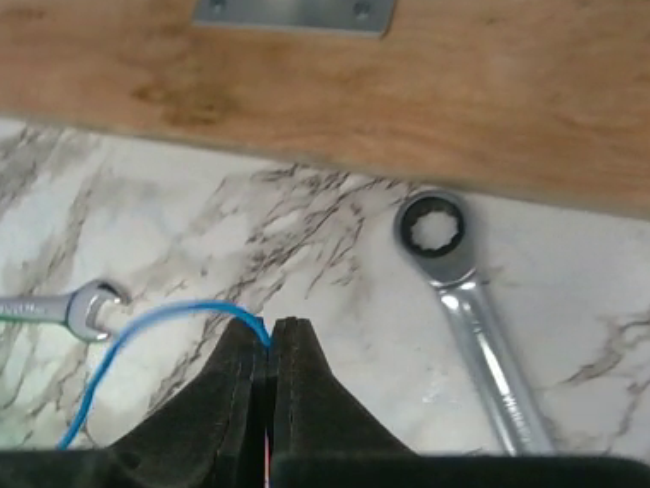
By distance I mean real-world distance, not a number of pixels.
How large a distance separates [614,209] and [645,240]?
16 millimetres

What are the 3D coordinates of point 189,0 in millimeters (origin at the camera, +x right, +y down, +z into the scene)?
(-69, -123, 338)

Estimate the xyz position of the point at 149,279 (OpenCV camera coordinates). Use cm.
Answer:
(-8.2, 1.7, 31.2)

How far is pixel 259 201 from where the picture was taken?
30.8 centimetres

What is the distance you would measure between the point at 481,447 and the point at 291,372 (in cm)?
16.6

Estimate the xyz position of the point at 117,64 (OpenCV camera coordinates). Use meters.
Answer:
(-0.107, -0.092, 0.340)

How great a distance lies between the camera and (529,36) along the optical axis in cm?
28.0

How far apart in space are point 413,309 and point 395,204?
46mm

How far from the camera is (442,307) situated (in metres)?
0.269

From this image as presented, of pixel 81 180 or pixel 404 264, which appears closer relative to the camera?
pixel 404 264

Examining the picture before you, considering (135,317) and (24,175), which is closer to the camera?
(135,317)

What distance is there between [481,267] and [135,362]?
158 mm

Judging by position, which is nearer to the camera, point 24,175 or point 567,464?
point 567,464

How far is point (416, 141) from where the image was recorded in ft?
0.923

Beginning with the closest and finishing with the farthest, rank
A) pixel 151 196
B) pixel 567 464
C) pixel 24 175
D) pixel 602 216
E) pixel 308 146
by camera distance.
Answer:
1. pixel 567 464
2. pixel 602 216
3. pixel 308 146
4. pixel 151 196
5. pixel 24 175

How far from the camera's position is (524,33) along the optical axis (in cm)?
28.2

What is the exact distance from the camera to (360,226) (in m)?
0.291

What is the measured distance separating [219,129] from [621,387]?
19.9 centimetres

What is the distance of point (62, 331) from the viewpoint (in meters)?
0.317

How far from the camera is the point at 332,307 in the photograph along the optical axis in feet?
0.929

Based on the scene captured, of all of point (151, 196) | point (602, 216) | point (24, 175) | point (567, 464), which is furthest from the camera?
point (24, 175)

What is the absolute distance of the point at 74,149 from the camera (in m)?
0.348

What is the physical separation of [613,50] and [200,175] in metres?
0.186
